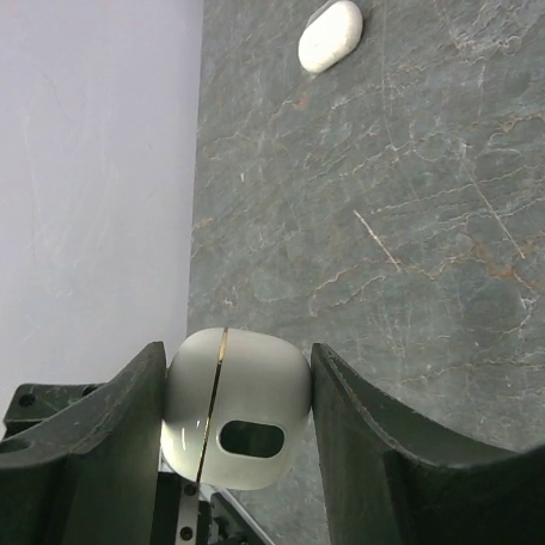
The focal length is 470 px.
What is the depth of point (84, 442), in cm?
7.4
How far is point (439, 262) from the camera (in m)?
0.301
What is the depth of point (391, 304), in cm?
33.8
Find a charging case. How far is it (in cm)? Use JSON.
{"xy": [232, 414], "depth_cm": 13.5}
